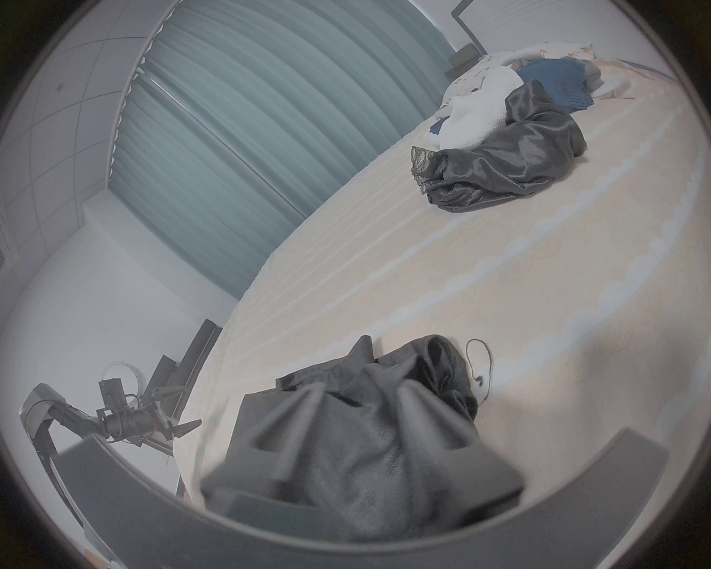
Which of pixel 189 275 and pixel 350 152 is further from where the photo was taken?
pixel 189 275

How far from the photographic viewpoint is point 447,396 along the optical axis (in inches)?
3.12

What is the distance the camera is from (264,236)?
172.4 cm

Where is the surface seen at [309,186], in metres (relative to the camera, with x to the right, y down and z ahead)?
(-0.365, -0.785, 1.413)

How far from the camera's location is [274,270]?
0.844 metres

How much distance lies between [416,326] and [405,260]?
0.295ft

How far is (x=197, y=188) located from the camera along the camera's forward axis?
53.88 inches

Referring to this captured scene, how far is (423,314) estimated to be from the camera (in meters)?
0.154

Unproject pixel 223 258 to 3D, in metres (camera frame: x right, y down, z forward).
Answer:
(-1.492, -0.295, 1.909)

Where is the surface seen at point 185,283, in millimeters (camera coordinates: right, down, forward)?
(-2074, -15, 1871)

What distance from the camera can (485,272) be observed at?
0.134 metres

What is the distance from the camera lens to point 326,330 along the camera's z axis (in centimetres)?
24.1

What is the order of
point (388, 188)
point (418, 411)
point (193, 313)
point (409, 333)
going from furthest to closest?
1. point (193, 313)
2. point (388, 188)
3. point (409, 333)
4. point (418, 411)

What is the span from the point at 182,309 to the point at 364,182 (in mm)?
2602

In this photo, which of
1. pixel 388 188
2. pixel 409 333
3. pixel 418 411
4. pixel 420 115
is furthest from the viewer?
pixel 420 115

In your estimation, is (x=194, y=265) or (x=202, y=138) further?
(x=194, y=265)

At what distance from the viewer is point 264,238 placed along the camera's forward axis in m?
1.735

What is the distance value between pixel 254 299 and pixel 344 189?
0.715 m

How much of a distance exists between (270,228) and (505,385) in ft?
6.222

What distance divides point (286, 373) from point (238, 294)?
8.263ft

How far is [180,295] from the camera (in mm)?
1784

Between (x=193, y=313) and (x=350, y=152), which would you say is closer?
(x=350, y=152)

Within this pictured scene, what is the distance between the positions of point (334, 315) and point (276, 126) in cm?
156.3
